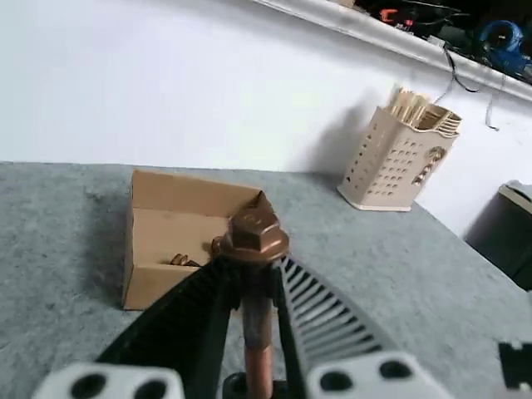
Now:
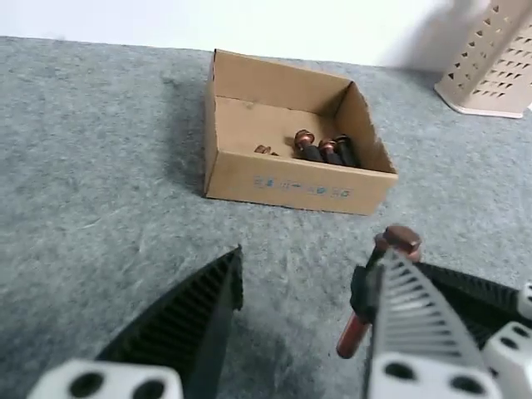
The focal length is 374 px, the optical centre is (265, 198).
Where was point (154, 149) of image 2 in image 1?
[72, 264]
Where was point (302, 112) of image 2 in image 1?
[220, 218]
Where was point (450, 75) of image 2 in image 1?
[348, 178]
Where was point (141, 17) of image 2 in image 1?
[66, 138]
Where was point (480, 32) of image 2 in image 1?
[365, 145]
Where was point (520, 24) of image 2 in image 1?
[392, 140]
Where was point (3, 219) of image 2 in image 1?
out of view
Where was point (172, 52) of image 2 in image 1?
[96, 168]
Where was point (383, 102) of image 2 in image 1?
[295, 204]
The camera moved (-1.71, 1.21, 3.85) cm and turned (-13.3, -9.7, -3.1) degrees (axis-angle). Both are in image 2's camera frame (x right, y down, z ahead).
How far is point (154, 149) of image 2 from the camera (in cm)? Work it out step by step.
Same point in image 1: (72, 264)
Lens distortion: small
With the camera's turn undone = (72, 264) rotated by (13.3, 9.7, 3.1) degrees = (147, 167)
Disparity in y = 167 - 149 = 18 px
Pixels from centre = 167 - 198 = -31 px
Depth = (focal length * move down - pixels from centre * move ahead) / disparity = (374 * 1.21 - (-31) * 3.85) / 18 = (452.54 - (-119.35)) / 18 = 571.89 / 18 = 31.8 cm
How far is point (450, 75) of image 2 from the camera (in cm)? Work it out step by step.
Same point in image 1: (348, 178)
Lens distortion: small
With the camera's turn undone = (348, 178) rotated by (13.3, 9.7, 3.1) degrees = (427, 91)
Disparity in x = 427 - 450 = -23 px
Pixels from centre = 427 - 265 = 162 px
Depth = (focal length * move right - pixels from centre * move ahead) / disparity = (374 * (-1.71) - 162 * 3.85) / (-23) = (-639.54 - 623.7) / (-23) = -1263.24 / (-23) = 54.9 cm
